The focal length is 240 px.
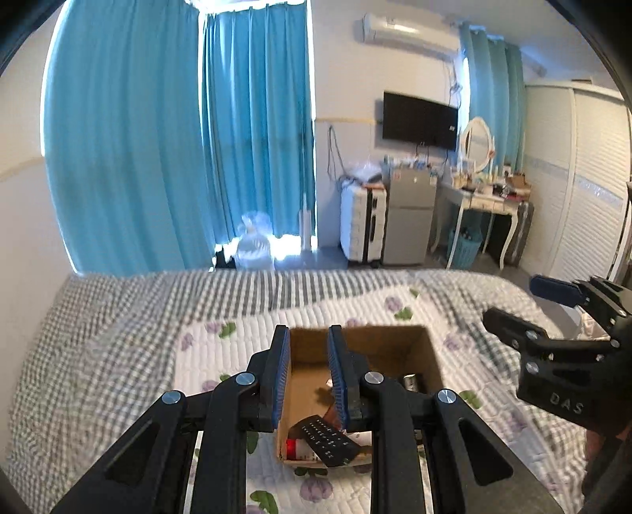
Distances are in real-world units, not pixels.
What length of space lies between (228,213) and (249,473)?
2.20 meters

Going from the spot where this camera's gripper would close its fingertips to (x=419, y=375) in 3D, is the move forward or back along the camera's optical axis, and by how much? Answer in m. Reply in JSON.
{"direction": "forward", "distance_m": 0.196}

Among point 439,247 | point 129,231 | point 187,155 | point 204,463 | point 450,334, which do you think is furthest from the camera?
point 439,247

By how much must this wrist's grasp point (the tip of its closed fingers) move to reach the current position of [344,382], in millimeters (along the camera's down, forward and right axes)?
(3, -54, 13)

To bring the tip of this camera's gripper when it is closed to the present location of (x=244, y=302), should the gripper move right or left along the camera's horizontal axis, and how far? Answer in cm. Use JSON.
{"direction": "left", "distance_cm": 13.9}

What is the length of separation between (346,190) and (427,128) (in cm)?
96.3

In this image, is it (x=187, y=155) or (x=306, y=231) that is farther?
(x=306, y=231)

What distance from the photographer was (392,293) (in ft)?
1.78

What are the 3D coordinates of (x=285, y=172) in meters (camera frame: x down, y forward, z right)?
(-0.870, 2.035, -0.186)

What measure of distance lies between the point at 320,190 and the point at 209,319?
1816mm

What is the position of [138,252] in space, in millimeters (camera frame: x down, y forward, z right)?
(-105, 1098, -916)

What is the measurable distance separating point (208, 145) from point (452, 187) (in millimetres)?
2103

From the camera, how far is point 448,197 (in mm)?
1783

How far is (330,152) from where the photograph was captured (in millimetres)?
1890

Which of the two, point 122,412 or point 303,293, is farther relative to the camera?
point 303,293

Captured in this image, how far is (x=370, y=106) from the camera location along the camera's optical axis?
5.403 ft

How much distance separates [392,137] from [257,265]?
4.944ft

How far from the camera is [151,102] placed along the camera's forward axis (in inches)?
36.97

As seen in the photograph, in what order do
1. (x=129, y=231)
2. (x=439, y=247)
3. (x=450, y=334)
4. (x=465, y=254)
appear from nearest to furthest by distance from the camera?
1. (x=450, y=334)
2. (x=129, y=231)
3. (x=465, y=254)
4. (x=439, y=247)

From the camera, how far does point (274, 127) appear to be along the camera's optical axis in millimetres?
1807

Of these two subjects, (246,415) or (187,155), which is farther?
(187,155)

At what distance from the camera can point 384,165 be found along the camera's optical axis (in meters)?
1.72

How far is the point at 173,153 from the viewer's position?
1.31 metres

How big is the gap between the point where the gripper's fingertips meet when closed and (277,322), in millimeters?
367

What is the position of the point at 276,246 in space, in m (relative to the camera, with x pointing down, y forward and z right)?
(-0.235, 2.258, -0.280)

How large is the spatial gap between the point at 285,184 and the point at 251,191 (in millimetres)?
321

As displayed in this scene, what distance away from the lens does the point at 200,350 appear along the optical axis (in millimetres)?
415
